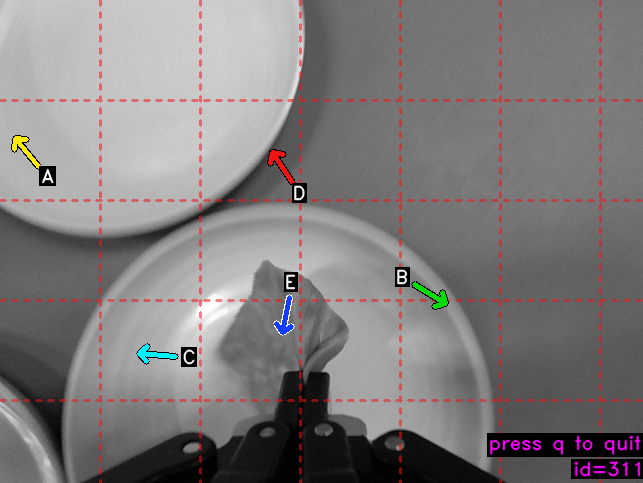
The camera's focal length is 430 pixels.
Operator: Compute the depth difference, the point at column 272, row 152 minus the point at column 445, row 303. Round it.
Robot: By about 4cm.
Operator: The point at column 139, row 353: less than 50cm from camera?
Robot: yep
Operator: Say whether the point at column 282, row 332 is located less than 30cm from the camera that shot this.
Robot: yep
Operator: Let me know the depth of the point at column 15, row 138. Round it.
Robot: 23cm.
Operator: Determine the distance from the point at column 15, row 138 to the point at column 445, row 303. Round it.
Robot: It comes to 24cm.
